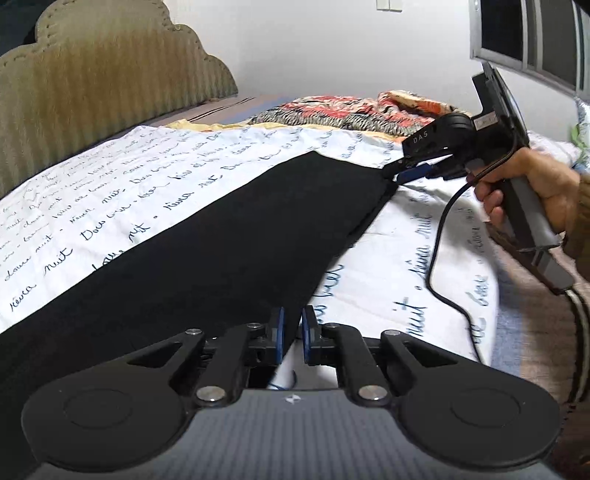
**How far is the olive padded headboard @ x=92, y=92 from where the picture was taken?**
77.9 cm

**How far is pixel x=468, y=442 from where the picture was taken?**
3.7 cm

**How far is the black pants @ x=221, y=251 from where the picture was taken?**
21.4 cm

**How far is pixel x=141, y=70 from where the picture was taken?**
97.3 cm

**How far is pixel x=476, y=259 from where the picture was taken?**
21.6 cm

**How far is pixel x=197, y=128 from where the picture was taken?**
67.8 cm

